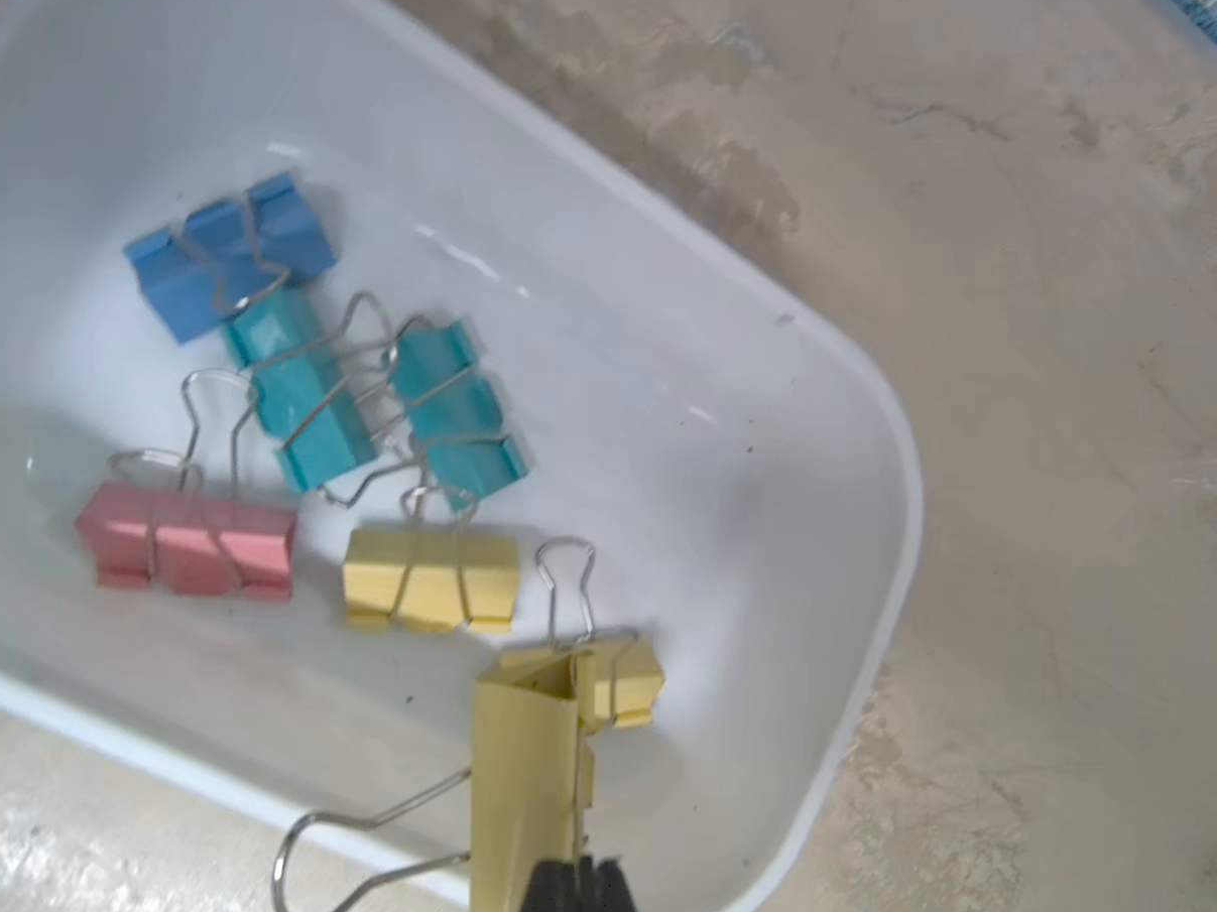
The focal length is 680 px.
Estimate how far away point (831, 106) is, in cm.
26.6
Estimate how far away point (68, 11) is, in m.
0.14
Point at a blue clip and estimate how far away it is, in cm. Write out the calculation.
Location: (248, 242)
Opposite edges: (147, 298), (313, 214)
Size in the image = sqrt((313 - 147)**2 + (298 - 214)**2) = 186 px
Physical size ~ 5.0 cm
Distance from the camera = focal length * physical size / size in the image = 680 * 5.0 / 186 = 18.3 cm
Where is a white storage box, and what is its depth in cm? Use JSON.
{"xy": [180, 61], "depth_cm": 17.5}
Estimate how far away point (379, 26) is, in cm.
15.7
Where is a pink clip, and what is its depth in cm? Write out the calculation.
Location: (160, 536)
Opposite edges: (180, 593), (190, 492)
Size in the image = sqrt((190 - 180)**2 + (593 - 492)**2) = 101 px
Physical size ~ 2.8 cm
Distance from the camera = focal length * physical size / size in the image = 680 * 2.8 / 101 = 18.9 cm
